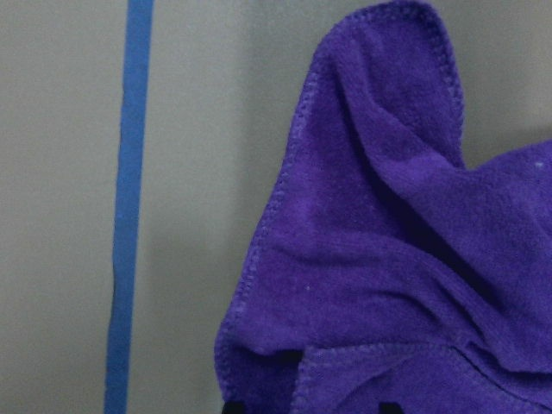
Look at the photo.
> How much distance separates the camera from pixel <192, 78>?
~0.159 m
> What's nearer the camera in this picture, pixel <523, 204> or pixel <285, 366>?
Pixel <523, 204>
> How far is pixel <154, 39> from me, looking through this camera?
~0.158 m
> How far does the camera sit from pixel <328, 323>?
~0.153 m
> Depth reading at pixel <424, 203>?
~0.142 m
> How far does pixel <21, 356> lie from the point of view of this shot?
~0.171 m
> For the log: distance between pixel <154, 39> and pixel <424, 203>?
~0.121 m
